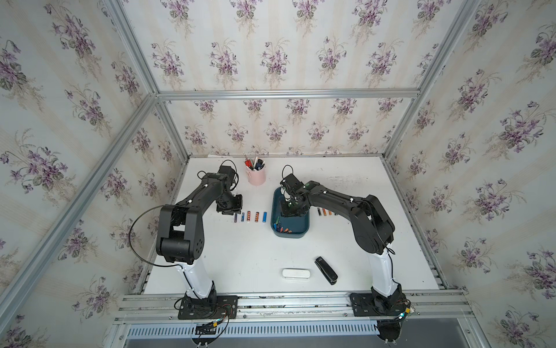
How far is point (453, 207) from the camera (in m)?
0.84
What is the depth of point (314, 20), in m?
0.78
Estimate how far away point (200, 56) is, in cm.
86.4
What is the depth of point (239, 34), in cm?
80.7
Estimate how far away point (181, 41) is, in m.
0.81
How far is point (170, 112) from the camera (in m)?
1.04
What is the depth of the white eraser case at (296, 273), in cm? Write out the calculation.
Physical size ≈ 10.7 cm
Endpoints: (282, 273), (310, 273)
Size in the image = 310 - 282 = 28 px
Focal length ≈ 210 px
Depth = focal length × physical size / size in the image = 210 × 10.7 / 28 = 80.2 cm
